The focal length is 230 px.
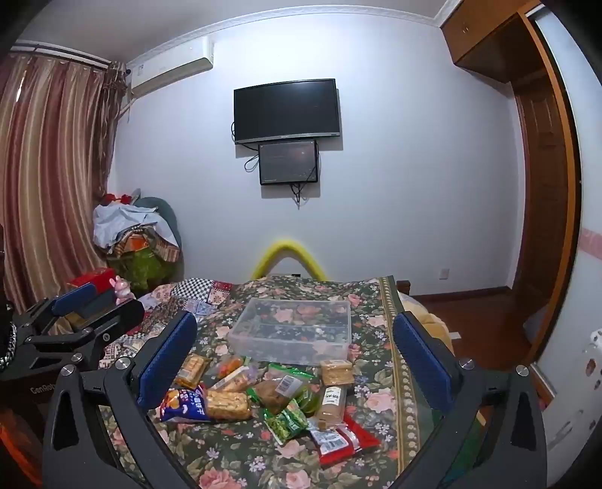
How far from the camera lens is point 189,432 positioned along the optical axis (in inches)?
10.29

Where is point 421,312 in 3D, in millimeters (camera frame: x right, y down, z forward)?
(363, 177, 575)

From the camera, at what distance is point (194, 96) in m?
1.429

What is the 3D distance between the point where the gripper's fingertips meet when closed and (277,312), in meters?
0.474

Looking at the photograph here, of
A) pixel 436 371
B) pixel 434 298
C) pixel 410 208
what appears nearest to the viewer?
pixel 436 371

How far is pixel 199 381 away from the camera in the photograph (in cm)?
40.5

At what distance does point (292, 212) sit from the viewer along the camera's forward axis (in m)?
1.590

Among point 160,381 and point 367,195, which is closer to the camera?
point 160,381

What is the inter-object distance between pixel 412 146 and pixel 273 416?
1.665m

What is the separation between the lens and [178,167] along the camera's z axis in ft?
5.249

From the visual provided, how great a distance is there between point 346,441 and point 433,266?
1.674 meters

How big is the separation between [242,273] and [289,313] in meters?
1.239

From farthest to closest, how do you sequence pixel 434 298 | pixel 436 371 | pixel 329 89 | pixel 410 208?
1. pixel 434 298
2. pixel 410 208
3. pixel 329 89
4. pixel 436 371

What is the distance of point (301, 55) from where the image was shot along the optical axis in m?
1.253

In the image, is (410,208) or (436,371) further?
(410,208)

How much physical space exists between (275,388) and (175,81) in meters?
2.207

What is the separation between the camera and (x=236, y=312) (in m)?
0.649

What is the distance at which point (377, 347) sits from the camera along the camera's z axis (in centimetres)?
46.6

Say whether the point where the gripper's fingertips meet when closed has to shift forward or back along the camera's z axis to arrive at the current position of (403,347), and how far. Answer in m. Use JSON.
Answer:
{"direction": "back", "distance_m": 0.035}

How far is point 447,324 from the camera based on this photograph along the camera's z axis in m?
1.339

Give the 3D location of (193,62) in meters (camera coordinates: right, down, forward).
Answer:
(-0.765, -1.425, 1.213)

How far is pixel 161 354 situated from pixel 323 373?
13.39 inches

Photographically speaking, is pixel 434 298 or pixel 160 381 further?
pixel 434 298

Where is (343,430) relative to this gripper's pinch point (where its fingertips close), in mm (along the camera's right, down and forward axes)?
(67, 215, 118)

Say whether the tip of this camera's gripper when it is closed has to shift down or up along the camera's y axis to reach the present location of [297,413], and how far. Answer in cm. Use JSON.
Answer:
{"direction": "down", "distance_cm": 20.8}

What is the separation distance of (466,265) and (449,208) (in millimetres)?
519

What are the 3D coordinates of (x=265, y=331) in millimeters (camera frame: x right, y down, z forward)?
(-73, 209, 565)
